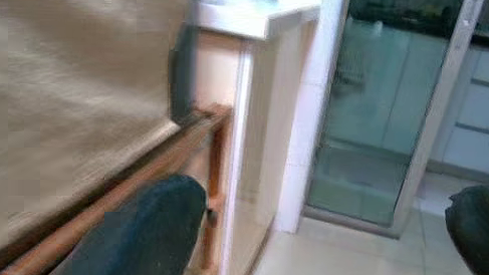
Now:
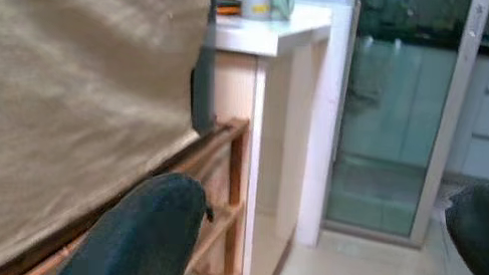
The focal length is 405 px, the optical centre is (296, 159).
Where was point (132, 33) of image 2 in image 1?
[100, 11]
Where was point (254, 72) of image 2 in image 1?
[239, 55]
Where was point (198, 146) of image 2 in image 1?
[176, 137]
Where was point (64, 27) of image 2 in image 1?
[12, 2]
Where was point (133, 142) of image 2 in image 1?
[100, 136]
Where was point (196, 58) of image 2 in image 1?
[175, 41]
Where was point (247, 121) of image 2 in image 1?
[230, 108]
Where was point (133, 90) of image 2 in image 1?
[101, 77]
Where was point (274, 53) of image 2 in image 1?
[262, 36]
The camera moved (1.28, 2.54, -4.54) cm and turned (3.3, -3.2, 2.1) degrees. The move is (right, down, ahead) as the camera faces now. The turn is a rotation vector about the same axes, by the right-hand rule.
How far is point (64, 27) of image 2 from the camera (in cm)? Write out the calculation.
Same point in image 1: (12, 2)
Lens distortion: small
Without the rotation = (12, 2) rotated by (-3.3, 3.2, -2.1) degrees = (45, 43)
Disparity in x = 45 - 64 = -19 px
Pixels from centre = 45 - 296 = -251 px
Depth = (focal length * move right - pixels from centre * move ahead) / disparity = (405 * 1.28 - (-251) * (-4.54)) / (-19) = (518.4 - 1139.54) / (-19) = -621.14 / (-19) = 32.7 cm
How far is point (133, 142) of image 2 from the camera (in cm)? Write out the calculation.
Same point in image 1: (100, 136)
Lens distortion: small
Without the rotation = (100, 136) rotated by (-3.3, 3.2, -2.1) degrees = (127, 166)
Disparity in y = 166 - 142 = 24 px
Pixels from centre = 166 - 159 = 7 px
Depth = (focal length * move down - pixels from centre * move ahead) / disparity = (405 * 2.54 - 7 * (-4.54)) / 24 = (1028.7 - (-31.78)) / 24 = 1060.48 / 24 = 44.2 cm
